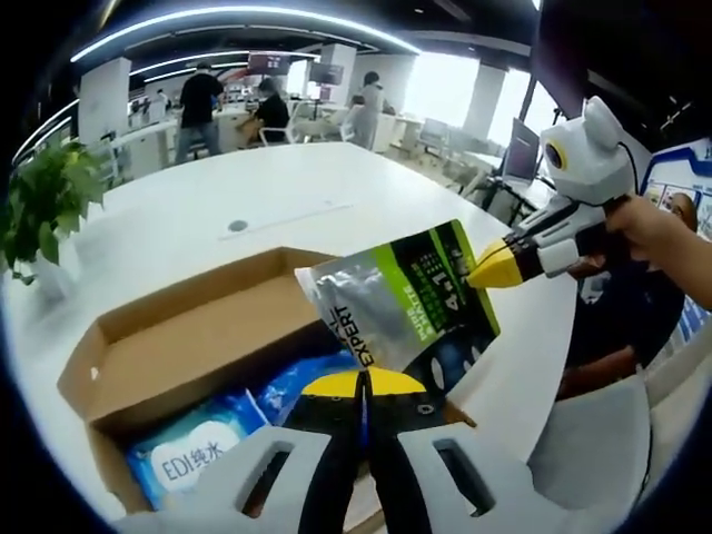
[request] Need the farther of the spot at pixel [375, 118] and the spot at pixel [412, 404] from the camera. Tell me briefly.
[reply] It would be the spot at pixel [375, 118].
[request] Need the farther of the spot at pixel [508, 117] and the spot at pixel [441, 339] from the camera. Tell me briefly.
[reply] It would be the spot at pixel [508, 117].
[request] Need the farther of the spot at pixel [372, 210] and the spot at pixel [429, 114] from the camera. Tell me briefly.
[reply] It would be the spot at pixel [429, 114].
[request] How long would a straight line from the spot at pixel [441, 339] to the spot at pixel [375, 118] be, in centimetres? Tell me briefly.
[reply] ~364.2 centimeters
[request] Checking: how far is the spot at pixel [429, 114] from the spot at pixel [508, 117], in centimetres? Tell me briefly.
[reply] Estimated: 175.0 centimeters.
